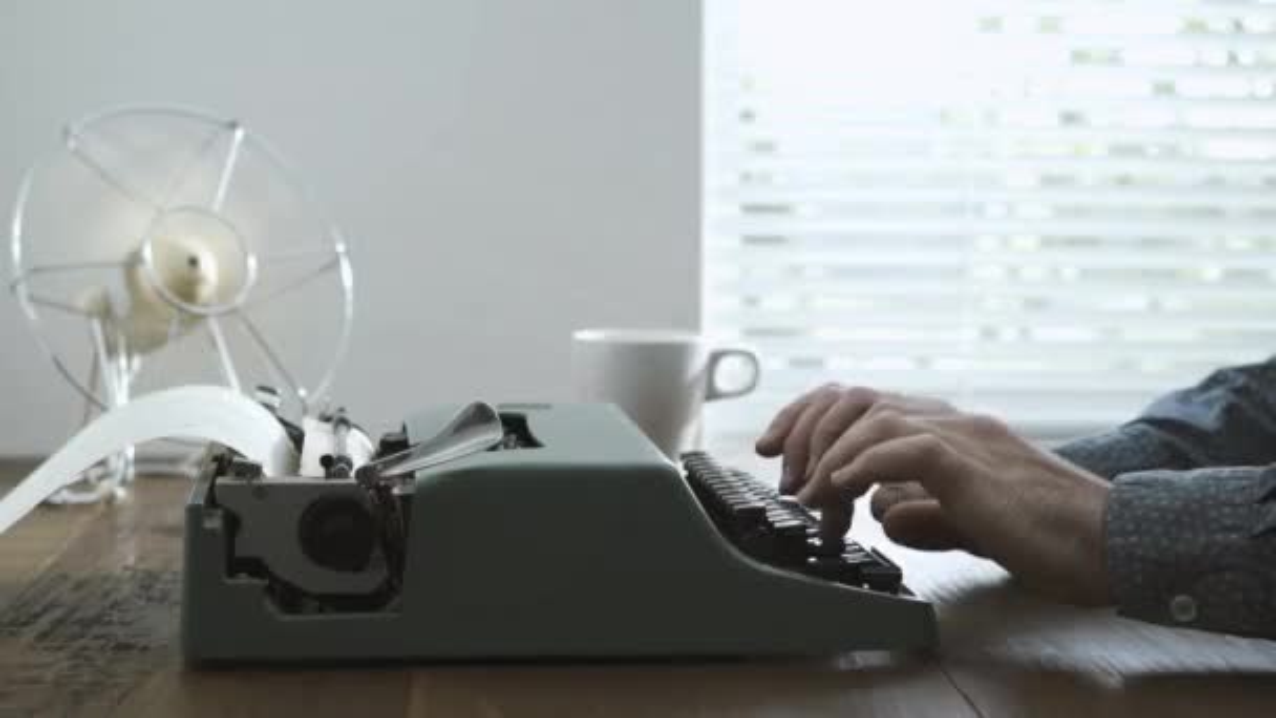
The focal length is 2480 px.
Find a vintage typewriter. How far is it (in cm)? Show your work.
Location: (523, 557)
Endpoints: (189, 544), (895, 569)
Span in pixels = √((895 - 189)² + (569 - 544)²) = 706 px
Actual span ≈ 29.4 cm
Distance from the camera = focal length × actual span / span in pixels = 2480 × 29.4 / 706 = 103.3 cm
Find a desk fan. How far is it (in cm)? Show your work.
Location: (175, 267)
Endpoints: (19, 192), (343, 347)
Span in pixels = √((343 - 19)² + (347 - 192)²) = 359 px
Actual span ≈ 23.7 cm
Distance from the camera = focal length × actual span / span in pixels = 2480 × 23.7 / 359 = 163.7 cm
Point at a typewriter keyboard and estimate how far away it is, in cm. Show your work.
Location: (781, 528)
Endpoints: (683, 462), (897, 593)
Span in pixels = √((897 - 683)² + (593 - 462)²) = 251 px
Actual span ≈ 10.8 cm
Distance from the camera = focal length × actual span / span in pixels = 2480 × 10.8 / 251 = 106.7 cm
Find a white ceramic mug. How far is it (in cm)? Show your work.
Location: (655, 378)
Endpoints: (571, 362), (750, 391)
Span in pixels = √((750 - 571)² + (391 - 362)²) = 181 px
Actual span ≈ 11.2 cm
Distance from the camera = focal length × actual span / span in pixels = 2480 × 11.2 / 181 = 153.5 cm
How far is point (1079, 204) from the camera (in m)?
2.152
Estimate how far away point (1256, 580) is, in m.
1.087
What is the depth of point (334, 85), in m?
1.938
